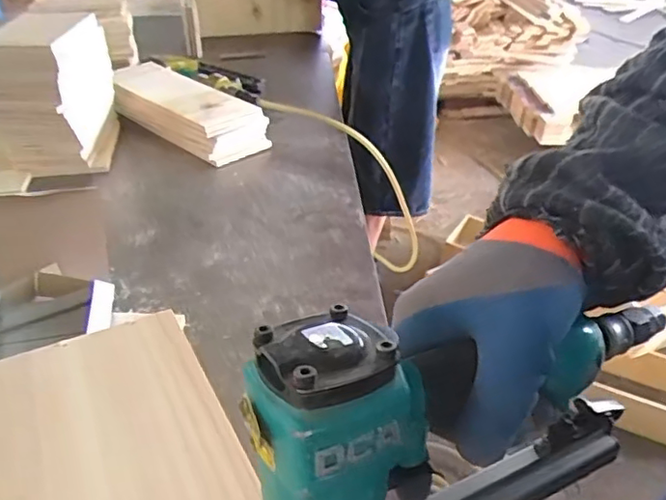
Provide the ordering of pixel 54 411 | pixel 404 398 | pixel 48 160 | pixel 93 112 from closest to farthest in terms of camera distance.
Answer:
pixel 404 398 < pixel 54 411 < pixel 48 160 < pixel 93 112

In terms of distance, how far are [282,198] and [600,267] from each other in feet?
2.17

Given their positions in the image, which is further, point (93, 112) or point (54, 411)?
point (93, 112)

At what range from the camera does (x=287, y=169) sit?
1005 millimetres

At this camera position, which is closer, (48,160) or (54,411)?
(54,411)

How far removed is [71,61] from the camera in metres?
1.05

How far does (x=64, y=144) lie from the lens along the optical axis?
0.94m

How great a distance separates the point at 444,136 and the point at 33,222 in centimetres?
242.6

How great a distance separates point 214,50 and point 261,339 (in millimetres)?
1459

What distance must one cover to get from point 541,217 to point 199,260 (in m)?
0.56

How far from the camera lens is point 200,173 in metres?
0.99

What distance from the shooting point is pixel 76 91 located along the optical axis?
110.1 cm

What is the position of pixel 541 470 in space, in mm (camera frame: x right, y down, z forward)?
(121, 128, 351)

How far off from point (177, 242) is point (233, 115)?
0.29 metres

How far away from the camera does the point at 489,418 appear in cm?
27.3

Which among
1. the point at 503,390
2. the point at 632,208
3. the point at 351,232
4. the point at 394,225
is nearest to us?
the point at 503,390

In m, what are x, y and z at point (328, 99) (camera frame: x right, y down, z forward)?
(-0.012, -0.399, 1.609)

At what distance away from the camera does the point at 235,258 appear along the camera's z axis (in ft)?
2.57

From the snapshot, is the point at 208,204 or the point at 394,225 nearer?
the point at 208,204

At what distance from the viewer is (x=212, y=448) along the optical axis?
41.3 centimetres

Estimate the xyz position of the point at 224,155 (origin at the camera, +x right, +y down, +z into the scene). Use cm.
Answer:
(-18.0, -15.6, 100.6)

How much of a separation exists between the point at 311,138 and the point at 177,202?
322mm

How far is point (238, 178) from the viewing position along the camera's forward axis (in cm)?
99.1
